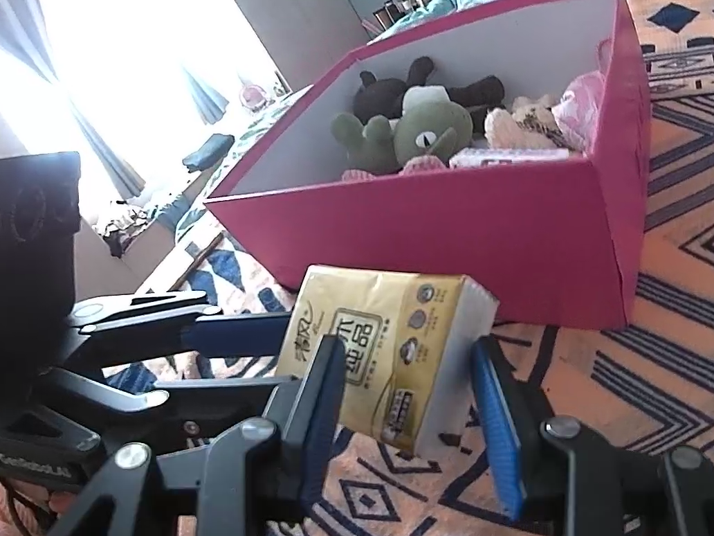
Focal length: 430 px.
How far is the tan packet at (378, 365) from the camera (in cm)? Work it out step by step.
Real span ≈ 5.0 cm
Endpoints: (360, 432), (404, 273)
Apparent span = sqrt((404 - 360)^2 + (432 - 273)^2) = 165 px
Distance = focal length * real span / apparent span = 430 * 5.0 / 165 = 13.0 cm
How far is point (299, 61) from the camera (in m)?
2.536
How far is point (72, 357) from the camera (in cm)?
13.0
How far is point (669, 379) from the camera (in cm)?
15.8
